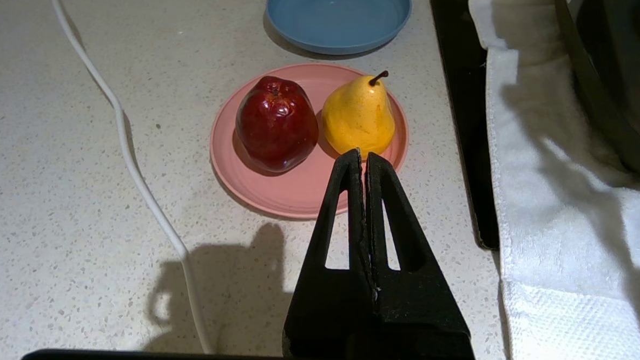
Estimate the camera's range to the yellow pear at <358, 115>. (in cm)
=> 27.9
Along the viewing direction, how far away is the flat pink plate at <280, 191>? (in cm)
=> 30.4
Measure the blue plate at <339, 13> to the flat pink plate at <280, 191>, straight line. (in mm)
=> 284
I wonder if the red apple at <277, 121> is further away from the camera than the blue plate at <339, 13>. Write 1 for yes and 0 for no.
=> 0
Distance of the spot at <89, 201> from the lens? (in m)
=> 0.303
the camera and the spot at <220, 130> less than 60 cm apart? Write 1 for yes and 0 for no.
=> 1
